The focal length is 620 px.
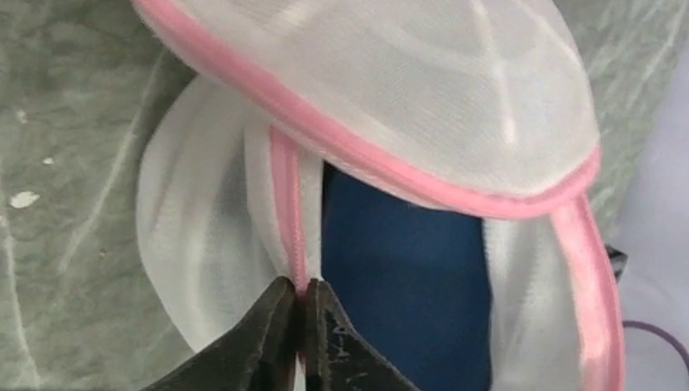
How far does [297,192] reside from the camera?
0.142 m

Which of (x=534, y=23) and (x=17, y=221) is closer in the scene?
(x=534, y=23)

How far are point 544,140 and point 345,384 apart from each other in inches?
3.64

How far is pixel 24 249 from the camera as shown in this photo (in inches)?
8.20

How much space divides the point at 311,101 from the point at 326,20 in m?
0.020

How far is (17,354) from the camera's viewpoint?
222mm

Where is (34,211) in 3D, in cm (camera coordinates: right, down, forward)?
(-10.6, 0.5, 20.6)

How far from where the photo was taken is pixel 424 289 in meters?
0.200

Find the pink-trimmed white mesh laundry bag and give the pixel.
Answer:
(365, 30)

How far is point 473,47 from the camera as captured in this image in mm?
148

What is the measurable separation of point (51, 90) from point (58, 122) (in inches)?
0.44

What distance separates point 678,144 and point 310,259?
54.7cm

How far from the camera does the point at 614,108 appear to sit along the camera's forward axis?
479mm

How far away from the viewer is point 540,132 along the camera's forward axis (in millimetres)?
150

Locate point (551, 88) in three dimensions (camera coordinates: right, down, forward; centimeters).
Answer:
(5.1, -2.6, 15.4)

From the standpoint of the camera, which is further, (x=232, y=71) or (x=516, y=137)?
(x=516, y=137)

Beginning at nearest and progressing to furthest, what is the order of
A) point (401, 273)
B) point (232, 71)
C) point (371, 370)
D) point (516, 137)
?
point (371, 370)
point (232, 71)
point (516, 137)
point (401, 273)

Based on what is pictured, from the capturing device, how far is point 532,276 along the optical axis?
0.704 feet
